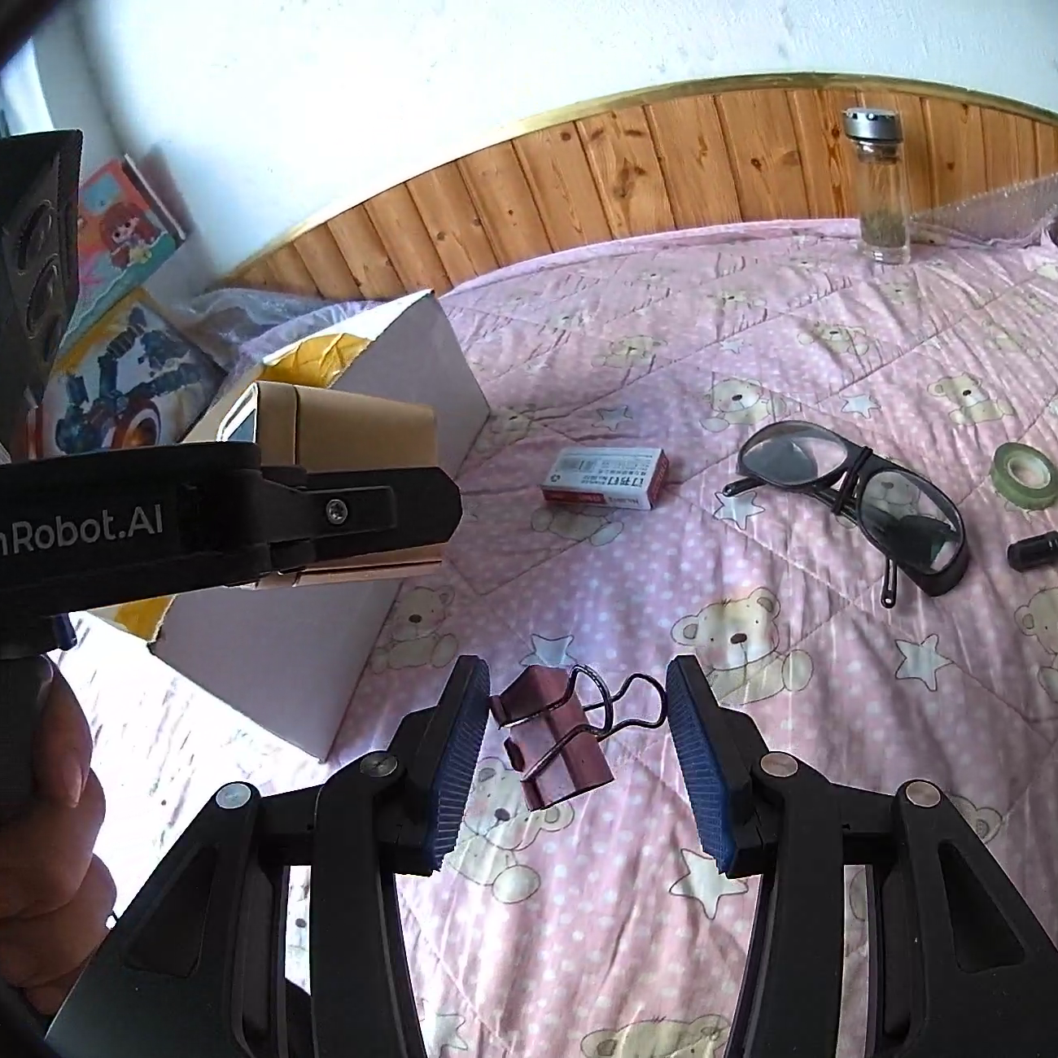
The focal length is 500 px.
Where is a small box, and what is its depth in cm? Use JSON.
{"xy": [585, 475], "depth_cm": 29.8}
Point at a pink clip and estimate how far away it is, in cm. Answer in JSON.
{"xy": [576, 769], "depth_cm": 10.8}
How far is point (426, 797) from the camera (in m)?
0.073
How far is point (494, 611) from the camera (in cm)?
26.9
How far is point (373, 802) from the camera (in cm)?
6.8
